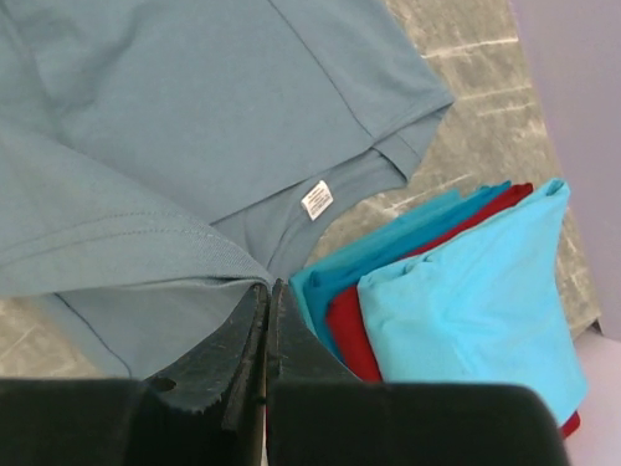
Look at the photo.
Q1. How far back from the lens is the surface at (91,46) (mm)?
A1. 296 millimetres from the camera.

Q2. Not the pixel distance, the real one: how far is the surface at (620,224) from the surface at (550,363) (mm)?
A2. About 159 millimetres.

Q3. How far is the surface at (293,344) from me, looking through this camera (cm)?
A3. It's about 9.6 centimetres away.

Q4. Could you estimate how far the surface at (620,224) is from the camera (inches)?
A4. 19.2 inches.

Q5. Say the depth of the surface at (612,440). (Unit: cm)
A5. The camera is 47.1 centimetres from the surface at (612,440).

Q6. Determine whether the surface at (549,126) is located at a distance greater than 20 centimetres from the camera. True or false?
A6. true

